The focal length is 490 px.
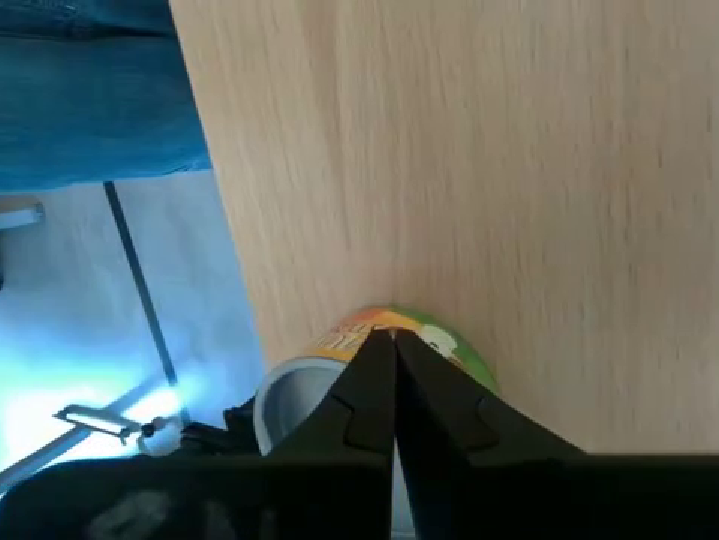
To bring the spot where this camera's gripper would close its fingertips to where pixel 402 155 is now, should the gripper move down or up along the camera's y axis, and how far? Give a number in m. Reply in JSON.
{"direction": "up", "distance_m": 0.048}

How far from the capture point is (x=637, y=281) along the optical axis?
4.15 inches

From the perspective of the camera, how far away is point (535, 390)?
0.422ft

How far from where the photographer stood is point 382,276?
0.14 metres

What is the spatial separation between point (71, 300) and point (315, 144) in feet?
6.64

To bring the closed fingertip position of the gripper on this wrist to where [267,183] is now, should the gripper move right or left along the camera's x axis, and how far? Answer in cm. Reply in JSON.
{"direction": "left", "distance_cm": 3.8}

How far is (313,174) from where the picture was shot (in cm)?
14.3

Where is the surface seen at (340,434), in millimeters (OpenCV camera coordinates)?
(-2, 21, 61)

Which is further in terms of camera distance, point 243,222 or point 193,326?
point 193,326

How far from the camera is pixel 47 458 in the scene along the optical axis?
181.2cm

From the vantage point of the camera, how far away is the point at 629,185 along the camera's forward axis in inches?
3.93

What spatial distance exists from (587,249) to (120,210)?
162.1 centimetres

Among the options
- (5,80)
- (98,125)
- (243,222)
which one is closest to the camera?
(243,222)

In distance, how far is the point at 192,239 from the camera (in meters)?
1.39

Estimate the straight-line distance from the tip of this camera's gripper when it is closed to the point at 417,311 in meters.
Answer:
0.03

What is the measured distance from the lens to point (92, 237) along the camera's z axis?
5.296ft

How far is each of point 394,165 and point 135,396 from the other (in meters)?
1.90

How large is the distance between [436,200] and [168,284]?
1521 mm

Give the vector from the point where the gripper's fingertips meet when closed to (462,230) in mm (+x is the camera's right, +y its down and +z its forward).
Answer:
(17, -28, 14)

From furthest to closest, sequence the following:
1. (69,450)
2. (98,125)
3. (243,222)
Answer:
(69,450)
(98,125)
(243,222)

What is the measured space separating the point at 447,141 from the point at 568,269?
41 millimetres

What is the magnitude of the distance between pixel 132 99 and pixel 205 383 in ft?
4.08

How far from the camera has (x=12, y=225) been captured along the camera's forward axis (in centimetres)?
174.3

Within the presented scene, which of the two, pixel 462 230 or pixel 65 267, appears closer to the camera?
pixel 462 230

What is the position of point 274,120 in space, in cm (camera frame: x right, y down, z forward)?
(-2.5, -4.4, 14.4)

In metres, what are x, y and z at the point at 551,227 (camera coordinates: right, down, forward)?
(0.044, -0.010, 0.111)

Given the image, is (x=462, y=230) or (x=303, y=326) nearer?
(x=462, y=230)
